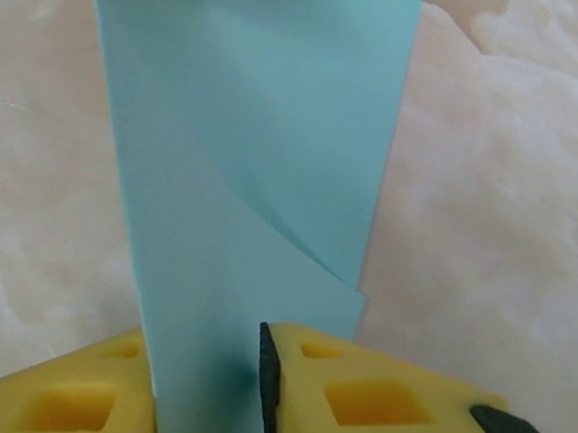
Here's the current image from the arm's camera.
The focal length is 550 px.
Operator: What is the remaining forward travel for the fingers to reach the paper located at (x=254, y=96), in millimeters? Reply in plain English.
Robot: Only counting the approach direction, the paper located at (x=254, y=96) is forward of the fingertip plane by 50 millimeters.
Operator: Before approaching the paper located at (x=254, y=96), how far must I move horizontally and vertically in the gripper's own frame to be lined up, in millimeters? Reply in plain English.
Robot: In gripper coordinates, pointing the fingers straight at the paper located at (x=254, y=96) calls for a shift of 8 millimeters right and 27 millimeters up.
